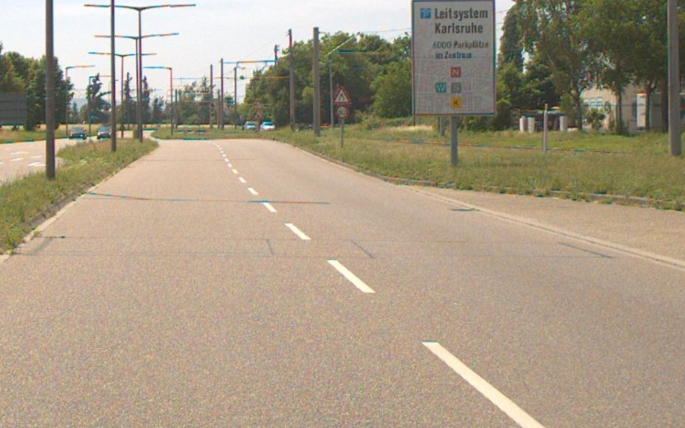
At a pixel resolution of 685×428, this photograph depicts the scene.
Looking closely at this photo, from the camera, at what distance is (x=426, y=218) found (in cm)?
2378

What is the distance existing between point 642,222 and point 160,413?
16008 millimetres

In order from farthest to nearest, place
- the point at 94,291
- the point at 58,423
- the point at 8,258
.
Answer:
1. the point at 8,258
2. the point at 94,291
3. the point at 58,423

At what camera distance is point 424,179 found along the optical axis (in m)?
35.1

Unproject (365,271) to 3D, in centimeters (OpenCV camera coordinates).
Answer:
(25, 59, 1466)

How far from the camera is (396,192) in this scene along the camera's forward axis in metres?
32.4

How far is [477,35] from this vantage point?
3870 centimetres

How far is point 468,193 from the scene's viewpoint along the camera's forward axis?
31.2 metres

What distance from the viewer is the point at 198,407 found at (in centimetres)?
733

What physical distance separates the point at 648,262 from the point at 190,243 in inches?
229

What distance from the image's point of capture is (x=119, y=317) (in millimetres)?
10846

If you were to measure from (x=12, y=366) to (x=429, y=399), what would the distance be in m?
2.71

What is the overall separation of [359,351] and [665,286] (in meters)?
5.60

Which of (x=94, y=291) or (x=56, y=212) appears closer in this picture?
(x=94, y=291)

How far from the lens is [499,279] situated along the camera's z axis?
47.0 feet

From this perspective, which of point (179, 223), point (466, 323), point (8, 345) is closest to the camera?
point (8, 345)

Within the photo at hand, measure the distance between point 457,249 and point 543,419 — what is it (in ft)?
33.4

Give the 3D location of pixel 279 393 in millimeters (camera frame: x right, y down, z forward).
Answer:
(-373, 994, 7842)

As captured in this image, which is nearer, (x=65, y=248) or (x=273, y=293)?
(x=273, y=293)

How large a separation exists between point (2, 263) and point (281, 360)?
6694mm

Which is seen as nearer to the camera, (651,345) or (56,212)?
(651,345)

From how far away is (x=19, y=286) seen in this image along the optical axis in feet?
41.6

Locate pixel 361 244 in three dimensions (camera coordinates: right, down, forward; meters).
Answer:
(0.24, 0.39, 18.20)
